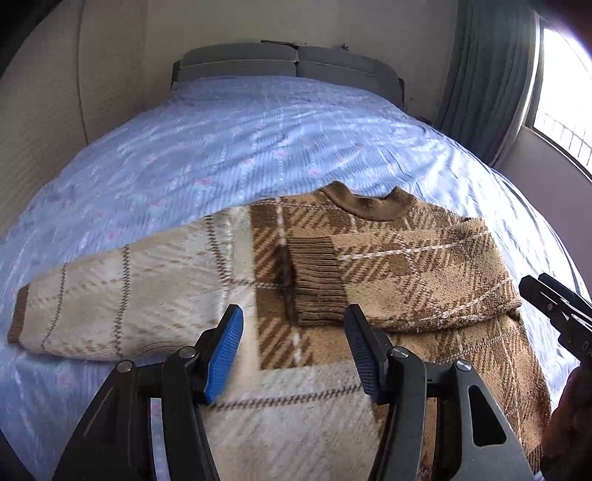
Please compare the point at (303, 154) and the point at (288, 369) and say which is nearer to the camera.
The point at (288, 369)
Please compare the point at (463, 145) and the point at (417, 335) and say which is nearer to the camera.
The point at (417, 335)
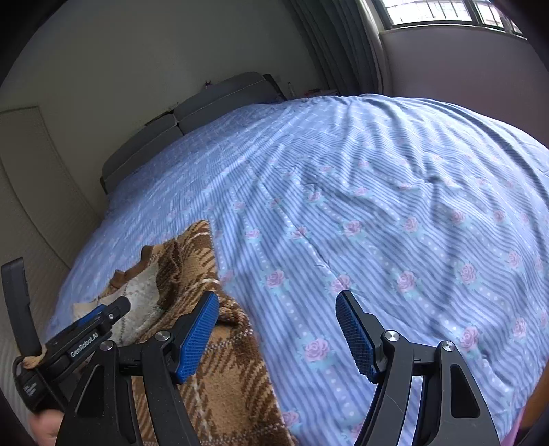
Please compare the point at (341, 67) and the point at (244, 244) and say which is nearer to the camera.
The point at (244, 244)
